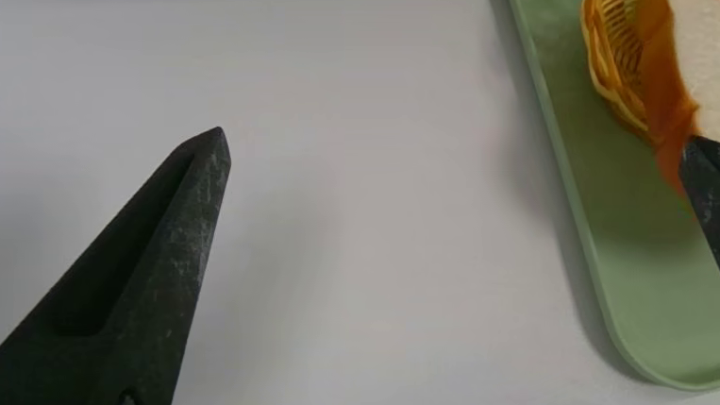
depth at point <559, 160>:
273 mm
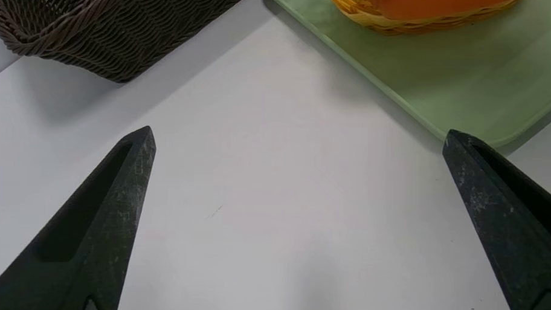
depth at point <539, 143>:
235 mm
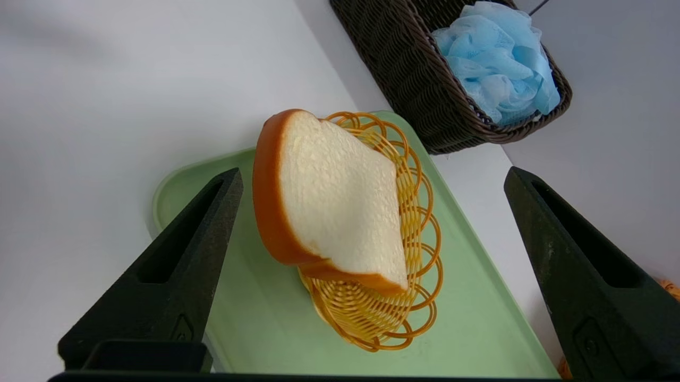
depth at point <246, 38>:
327 mm
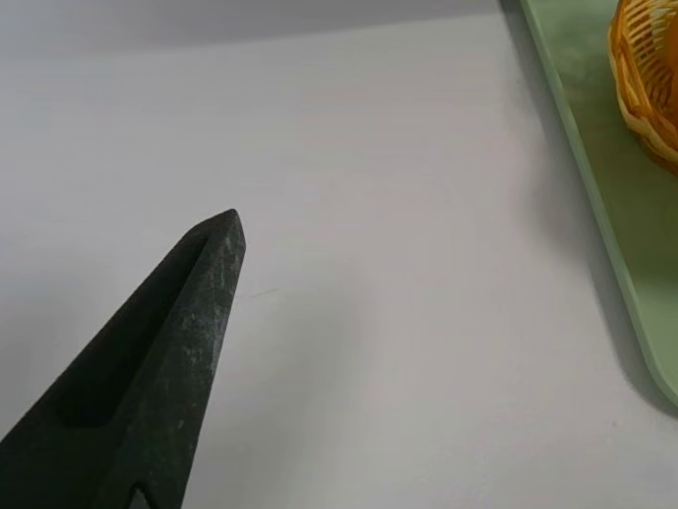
depth at point <89, 81>:
303 mm
